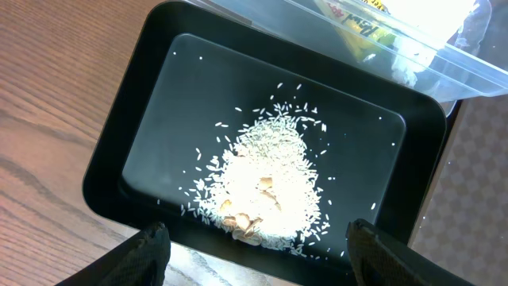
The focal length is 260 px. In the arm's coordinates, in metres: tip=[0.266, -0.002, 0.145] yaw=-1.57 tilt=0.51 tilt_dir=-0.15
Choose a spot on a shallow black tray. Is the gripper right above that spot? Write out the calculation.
Shallow black tray: at (182, 91)
Spot straight below the gripper: (242, 186)
Offset right in the picture ≈ -0.057 m
Offset up in the picture ≈ 0.089 m
Picture right, in the arm's axes = (cos(yaw), sin(yaw)) = (cos(-1.57), sin(-1.57)) = (0.001, -1.000)
Picture up, in the arm's axes = (-sin(yaw), cos(yaw)) = (1.000, 0.001)
Move = offset right × picture right + offset up × picture up = -0.057 × (0.001, -1.000) + 0.089 × (1.000, 0.001) = (0.089, 0.057) m
Goal = tip + move = (0.266, -0.002) + (0.089, 0.057) = (0.355, 0.055) m
Distance to move = √(0.089² + 0.057²) = 0.106 m
Lined up (within 0.02 m)? 0.106 ≥ 0.02, so no
